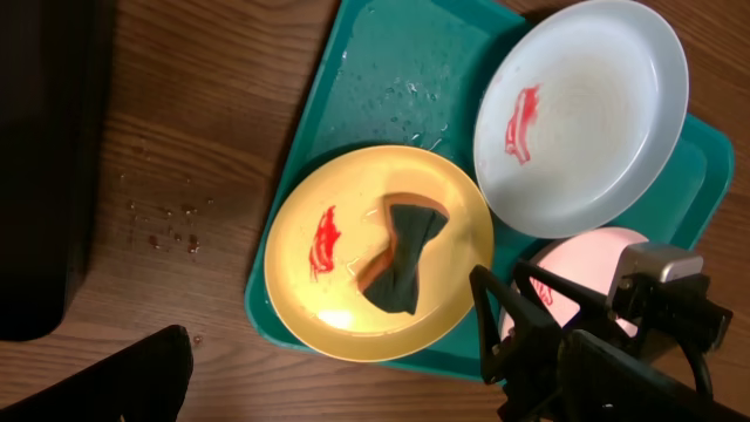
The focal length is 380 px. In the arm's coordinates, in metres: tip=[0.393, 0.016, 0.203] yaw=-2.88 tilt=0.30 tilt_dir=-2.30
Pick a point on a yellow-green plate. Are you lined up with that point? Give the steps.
Yellow-green plate: pixel (332, 215)
Going straight down, the gripper lands at: (308, 184)
Gap right in the image ≈ 0.018 m
Gap up in the image ≈ -0.029 m
Image right, in the arm's axes = (cos(yaw), sin(yaw)) = (cos(-2.88), sin(-2.88)) = (-0.966, -0.259)
Image up, in the arm's axes = (-sin(yaw), cos(yaw)) = (0.259, -0.966)
Move = gap right * image right + gap up * image up = 0.018 * (-0.966, -0.259) + (-0.029) * (0.259, -0.966) = (-0.025, 0.023) m
New position = tip + move = (0.393, 0.016) + (-0.025, 0.023) = (0.368, 0.039) m
Distance to move = sqrt((-0.025)^2 + 0.023^2) = 0.034 m
Lined up (within 0.02 m)? 0.034 >= 0.02, so no
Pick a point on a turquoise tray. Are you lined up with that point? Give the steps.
Turquoise tray: pixel (415, 53)
Going straight down, the gripper lands at: (308, 184)
Gap right in the image ≈ 0.082 m
Gap up in the image ≈ 0.091 m
Image right, in the arm's axes = (cos(yaw), sin(yaw)) = (cos(-2.88), sin(-2.88)) = (-0.966, -0.259)
Image up, in the arm's axes = (-sin(yaw), cos(yaw)) = (0.259, -0.966)
Move = gap right * image right + gap up * image up = 0.082 * (-0.966, -0.259) + 0.091 * (0.259, -0.966) = (-0.056, -0.109) m
New position = tip + move = (0.393, 0.016) + (-0.056, -0.109) = (0.337, -0.093) m
Distance to move = sqrt((-0.056)^2 + (-0.109)^2) = 0.123 m
Lined up (within 0.02 m)? 0.123 >= 0.02, so no
